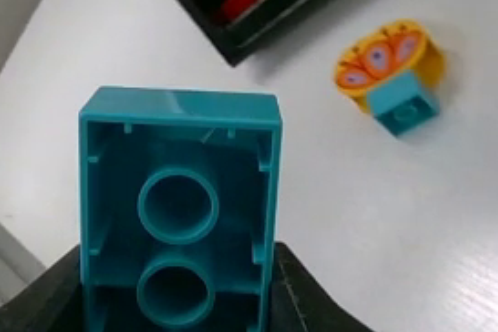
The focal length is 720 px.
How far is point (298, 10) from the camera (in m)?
0.505
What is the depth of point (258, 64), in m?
0.549
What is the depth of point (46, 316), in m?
0.101
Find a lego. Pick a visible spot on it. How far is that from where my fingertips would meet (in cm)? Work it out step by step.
Where the fingertips would meet: pixel (179, 258), depth ≈ 14.9 cm
Lego: pixel (181, 166), depth ≈ 11.5 cm
Ahead = object depth - fingertip depth = 11.5 - 14.9 = -3.4 cm
Right of the fingertips ≈ 0.2 cm
Down from the fingertips ≈ -1.9 cm
Total distance = sqrt(ahead^2 + right^2 + down^2) = sqrt((-3.4)^2 + 0.2^2 + (-1.9)^2) = 3.9 cm
